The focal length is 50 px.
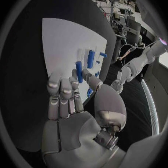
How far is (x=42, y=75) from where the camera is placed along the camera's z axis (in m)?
0.097

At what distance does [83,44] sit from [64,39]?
0.076 metres

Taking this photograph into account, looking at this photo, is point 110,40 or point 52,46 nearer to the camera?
point 52,46

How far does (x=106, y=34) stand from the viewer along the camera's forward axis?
252 millimetres

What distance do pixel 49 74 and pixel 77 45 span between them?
0.109m

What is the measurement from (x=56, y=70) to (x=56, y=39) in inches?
2.57

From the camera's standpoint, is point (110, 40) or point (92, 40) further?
point (110, 40)

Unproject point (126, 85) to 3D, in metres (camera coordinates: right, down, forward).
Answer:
(1.601, 0.048, 1.464)

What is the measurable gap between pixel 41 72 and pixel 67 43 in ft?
0.298

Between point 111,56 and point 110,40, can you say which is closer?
point 110,40

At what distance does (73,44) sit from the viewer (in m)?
0.127

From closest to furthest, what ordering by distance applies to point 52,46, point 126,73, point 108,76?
point 52,46, point 126,73, point 108,76

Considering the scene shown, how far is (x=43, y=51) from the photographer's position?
0.262 feet

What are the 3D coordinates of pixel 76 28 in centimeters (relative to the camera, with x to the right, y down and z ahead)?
(-2.2, -13.1, 10.9)

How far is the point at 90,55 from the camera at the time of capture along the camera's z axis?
0.172m

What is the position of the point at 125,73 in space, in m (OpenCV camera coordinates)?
(0.289, -0.059, 0.272)

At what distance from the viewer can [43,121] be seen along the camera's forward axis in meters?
0.140

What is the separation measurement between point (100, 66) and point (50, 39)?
36.2 cm

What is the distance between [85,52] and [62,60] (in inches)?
3.73

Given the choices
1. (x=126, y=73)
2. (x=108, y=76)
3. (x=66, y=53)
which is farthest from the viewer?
(x=108, y=76)

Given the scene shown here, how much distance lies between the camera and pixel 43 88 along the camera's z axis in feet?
0.358

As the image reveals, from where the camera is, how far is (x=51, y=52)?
9.3 cm

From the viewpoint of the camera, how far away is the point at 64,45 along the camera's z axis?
11.0 cm
